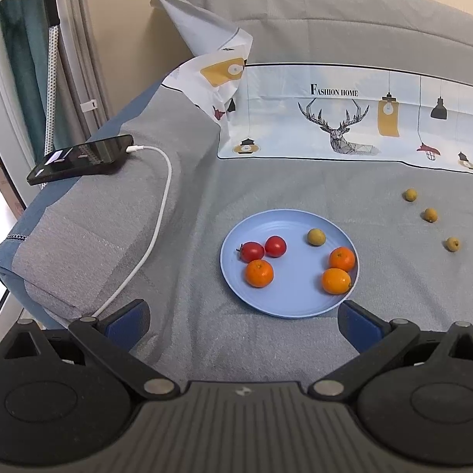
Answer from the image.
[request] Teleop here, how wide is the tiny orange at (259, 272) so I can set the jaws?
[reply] The estimated width of the tiny orange at (259, 272) is 4 centimeters.
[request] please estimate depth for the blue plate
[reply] Seen from the camera, the blue plate lies at a depth of 38 centimeters.
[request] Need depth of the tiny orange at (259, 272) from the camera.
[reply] The tiny orange at (259, 272) is at a depth of 38 centimeters.
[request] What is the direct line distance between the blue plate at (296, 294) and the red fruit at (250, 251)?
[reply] The actual distance between the blue plate at (296, 294) and the red fruit at (250, 251) is close to 9 centimeters.
